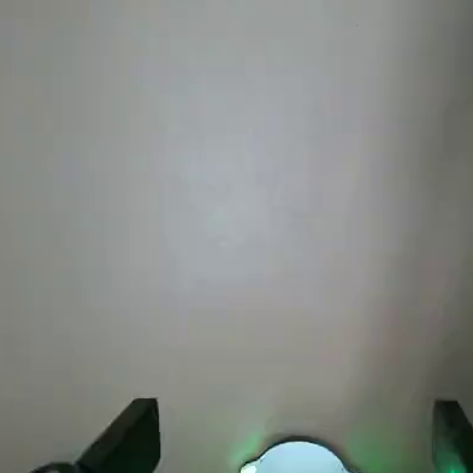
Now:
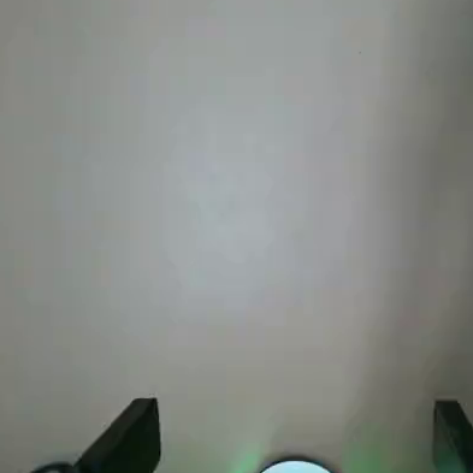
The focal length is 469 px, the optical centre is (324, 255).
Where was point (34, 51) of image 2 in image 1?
[24, 28]
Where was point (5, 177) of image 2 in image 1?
out of view
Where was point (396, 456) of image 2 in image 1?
[397, 437]
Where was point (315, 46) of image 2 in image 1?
[313, 20]
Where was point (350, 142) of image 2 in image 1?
[350, 120]
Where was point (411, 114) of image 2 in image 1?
[411, 91]
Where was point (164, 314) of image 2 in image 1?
[163, 297]
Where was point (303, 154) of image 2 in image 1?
[302, 133]
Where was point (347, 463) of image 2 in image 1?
[348, 444]
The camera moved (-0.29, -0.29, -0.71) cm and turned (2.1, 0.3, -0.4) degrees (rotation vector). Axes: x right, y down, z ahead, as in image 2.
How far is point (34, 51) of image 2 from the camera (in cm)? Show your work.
Match in image 1: (24, 28)
Lens distortion: small
Corrected for the turn = (24, 28) rotated by (-2.1, -0.3, 0.4) degrees = (27, 46)
Disparity in x = 27 - 34 = -7 px, too small to triangulate
Estimated depth ~ 55.2 cm
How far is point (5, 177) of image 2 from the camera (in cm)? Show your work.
Match in image 1: out of view, so can't triangulate
Estimated depth ~ 59.7 cm
